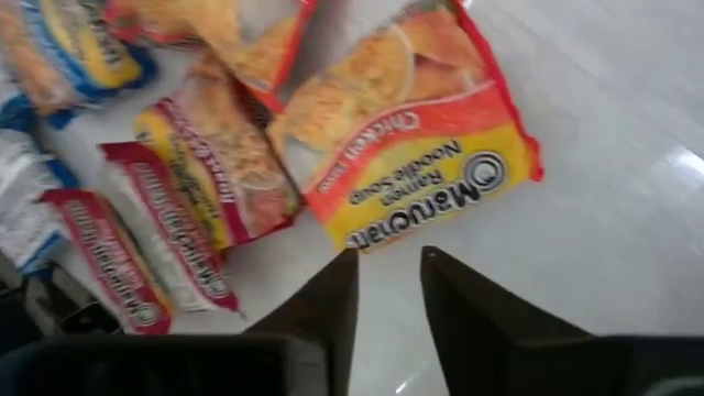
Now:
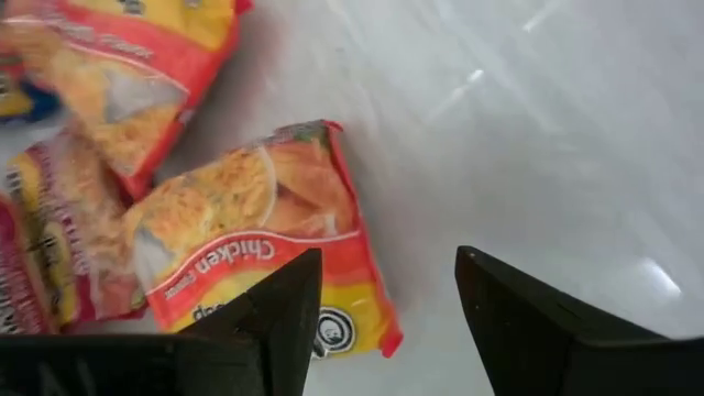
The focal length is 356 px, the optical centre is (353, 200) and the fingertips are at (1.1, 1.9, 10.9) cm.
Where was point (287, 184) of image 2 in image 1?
[424, 53]
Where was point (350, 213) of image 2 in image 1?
[483, 64]
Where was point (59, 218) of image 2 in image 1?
[200, 155]
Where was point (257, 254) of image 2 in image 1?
[402, 127]
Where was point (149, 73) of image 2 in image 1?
out of view
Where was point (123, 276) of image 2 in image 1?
[271, 190]
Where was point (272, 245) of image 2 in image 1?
[415, 114]
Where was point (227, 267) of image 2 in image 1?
[375, 148]
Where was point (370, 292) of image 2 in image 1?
[513, 129]
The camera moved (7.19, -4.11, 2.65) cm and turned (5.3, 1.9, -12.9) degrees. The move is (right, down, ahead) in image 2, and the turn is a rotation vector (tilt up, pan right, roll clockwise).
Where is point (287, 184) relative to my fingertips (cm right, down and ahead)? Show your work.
Same point in image 1: (424, 53)
Lens distortion: small
With the camera's turn undone = (424, 53) rotated by (-5.3, -1.9, 12.9) degrees = (436, 108)
Shift in x = 436 - 287 = 149 px
Pixels from centre = 436 - 353 = 83 px
Depth = (focal length × move right - pixels from centre × move ahead) / shift = (356 × 7.19 - 83 × 2.65) / 149 = (2559.64 - 219.95) / 149 = 2339.69 / 149 = 15.7 cm
Right of the camera = (x - centre x) × depth / focal length = (287 - 353) × 15.7 / 356 = -2.9 cm
Down from the camera = (y - centre y) × depth / focal length = (184 - 200) × 15.7 / 356 = -0.7 cm
Offset = (right, down, depth) - fingertips = (-2.9, -0.7, 15.7) - (1.1, 1.9, 10.9) = (-4.0, -2.6, 4.8) cm
Is that point where the fingertips would close? no
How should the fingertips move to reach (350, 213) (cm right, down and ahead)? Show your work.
Same point in image 1: (483, 64)
Lens distortion: small
With the camera's turn undone = (483, 64) rotated by (-5.3, -1.9, 12.9) degrees = (489, 131)
Shift in x = 489 - 350 = 139 px
Pixels from centre = 489 - 353 = 136 px
Depth = (focal length × move right - pixels from centre × move ahead) / shift = (356 × 7.19 - 136 × 2.65) / 139 = (2559.64 - 360.4) / 139 = 2199.24 / 139 = 15.8 cm
Right of the camera = (x - centre x) × depth / focal length = (350 - 353) × 15.8 / 356 = -0.1 cm
Down from the camera = (y - centre y) × depth / focal length = (213 - 200) × 15.8 / 356 = 0.6 cm
Offset = (right, down, depth) - fingertips = (-0.1, 0.6, 15.8) - (1.1, 1.9, 10.9) = (-1.2, -1.3, 4.9) cm
Is that point where the fingertips would close? no
